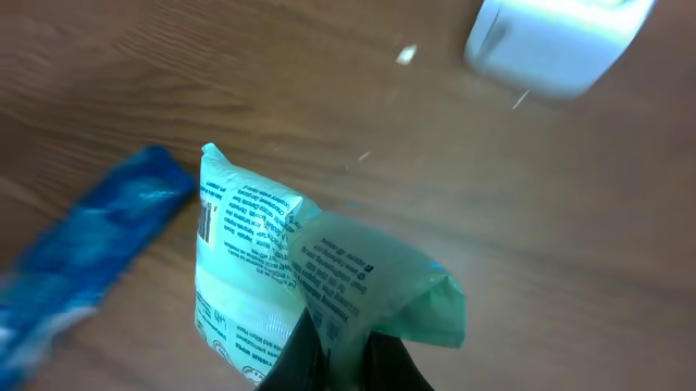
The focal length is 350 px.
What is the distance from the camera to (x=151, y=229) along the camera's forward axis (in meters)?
0.231

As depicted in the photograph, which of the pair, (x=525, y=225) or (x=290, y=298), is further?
(x=525, y=225)

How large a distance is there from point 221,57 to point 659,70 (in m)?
0.332

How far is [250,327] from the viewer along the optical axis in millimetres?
107

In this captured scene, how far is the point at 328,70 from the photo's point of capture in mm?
271

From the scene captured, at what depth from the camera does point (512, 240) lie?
0.754 feet

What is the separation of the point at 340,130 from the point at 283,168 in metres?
0.050

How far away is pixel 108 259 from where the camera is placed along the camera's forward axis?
22.1 cm

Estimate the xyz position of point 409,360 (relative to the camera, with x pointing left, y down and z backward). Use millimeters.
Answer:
(-12, 30, -64)

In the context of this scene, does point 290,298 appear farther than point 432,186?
No

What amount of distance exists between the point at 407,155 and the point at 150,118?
0.196 metres

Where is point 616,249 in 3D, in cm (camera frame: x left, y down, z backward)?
(-17.5, 3.6, -22.5)

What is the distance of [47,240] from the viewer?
8.40 inches

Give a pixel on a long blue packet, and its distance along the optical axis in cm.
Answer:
(92, 261), 21.7 cm

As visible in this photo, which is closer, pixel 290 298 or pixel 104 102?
pixel 290 298

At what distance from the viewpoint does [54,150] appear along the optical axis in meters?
0.264

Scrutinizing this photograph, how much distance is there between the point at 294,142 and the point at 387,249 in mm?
184

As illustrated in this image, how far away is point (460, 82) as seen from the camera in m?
0.263

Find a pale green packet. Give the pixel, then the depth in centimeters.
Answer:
(273, 266), 10.0 centimeters
